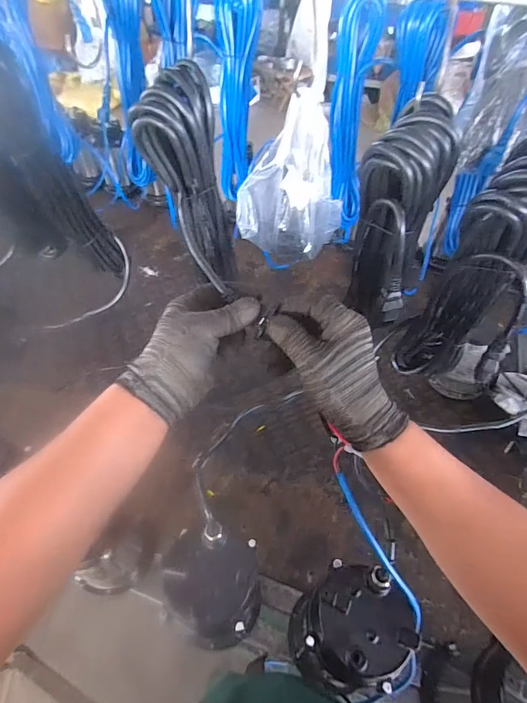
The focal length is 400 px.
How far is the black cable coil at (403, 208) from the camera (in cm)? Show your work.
Edges: (434, 92), (354, 310)
True size ≈ 22.4 cm
Size in pixels = sqrt((434 - 354)^2 + (310 - 92)^2) = 232 px
Distance = focal length * true size / size in pixels = 400 * 22.4 / 232 = 38.6 cm
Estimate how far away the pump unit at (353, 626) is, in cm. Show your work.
Edges: (347, 565), (348, 702)
True size ≈ 16.1 cm
Size in pixels = sqrt((348 - 347)^2 + (702 - 565)^2) = 137 px
Distance = focal length * true size / size in pixels = 400 * 16.1 / 137 = 47.0 cm
